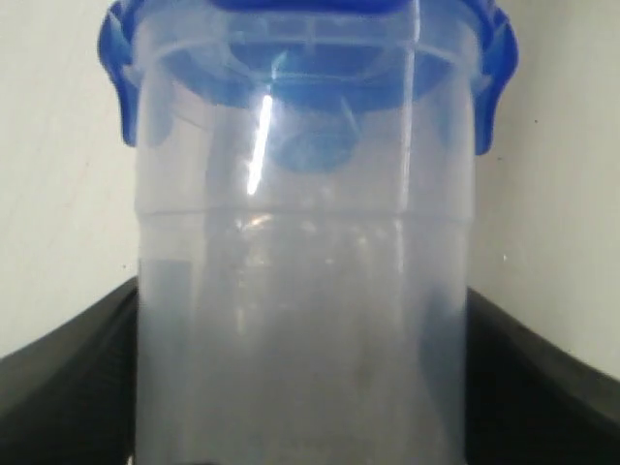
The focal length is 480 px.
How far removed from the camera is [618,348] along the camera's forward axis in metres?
0.138

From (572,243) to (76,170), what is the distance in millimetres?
160

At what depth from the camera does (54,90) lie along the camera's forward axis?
168 mm

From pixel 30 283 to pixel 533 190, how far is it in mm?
164

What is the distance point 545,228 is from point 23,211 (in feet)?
0.553

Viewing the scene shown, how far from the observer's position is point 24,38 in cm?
17.4

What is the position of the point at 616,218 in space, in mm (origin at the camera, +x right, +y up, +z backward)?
(93, -2, -145)

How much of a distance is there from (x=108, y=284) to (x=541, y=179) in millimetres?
141

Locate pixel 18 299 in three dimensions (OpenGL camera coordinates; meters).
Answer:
(-0.095, -0.029, -0.158)

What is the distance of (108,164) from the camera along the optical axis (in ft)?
0.527

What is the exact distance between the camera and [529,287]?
143 mm

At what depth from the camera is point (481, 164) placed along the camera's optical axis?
5.95 inches

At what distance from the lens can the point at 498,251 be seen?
0.480 ft

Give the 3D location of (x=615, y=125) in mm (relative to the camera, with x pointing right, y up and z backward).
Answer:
(96, 27, -151)

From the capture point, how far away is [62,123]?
6.50 inches

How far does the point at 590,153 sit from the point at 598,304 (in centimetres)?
4.6

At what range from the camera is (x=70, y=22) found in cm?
17.3

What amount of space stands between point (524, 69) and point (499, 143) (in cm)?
2.7
